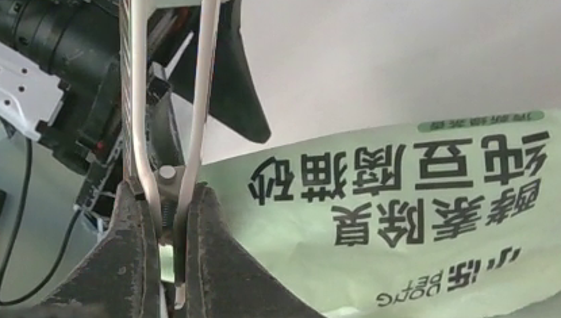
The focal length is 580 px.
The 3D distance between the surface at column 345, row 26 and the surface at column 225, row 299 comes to 55 centimeters.
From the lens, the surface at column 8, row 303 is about 69 centimeters away.
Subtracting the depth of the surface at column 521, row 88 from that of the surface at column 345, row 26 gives 13 centimeters.
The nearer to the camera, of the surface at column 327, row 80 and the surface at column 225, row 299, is the surface at column 225, row 299.
